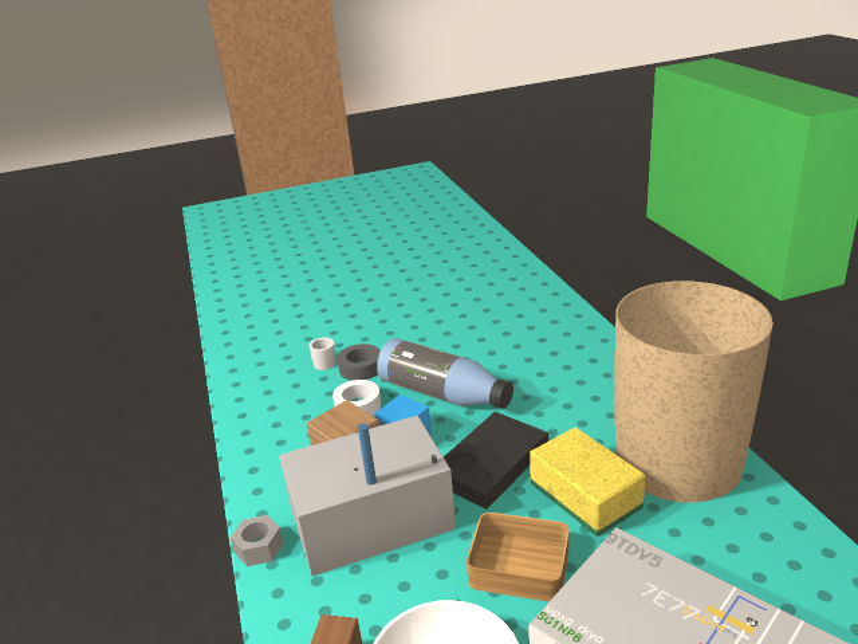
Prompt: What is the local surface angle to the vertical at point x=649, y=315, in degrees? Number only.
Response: 1

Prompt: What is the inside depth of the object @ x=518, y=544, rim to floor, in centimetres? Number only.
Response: 2

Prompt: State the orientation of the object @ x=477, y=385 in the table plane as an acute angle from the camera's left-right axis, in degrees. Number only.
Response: 34

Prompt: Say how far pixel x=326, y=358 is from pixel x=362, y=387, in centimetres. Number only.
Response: 8

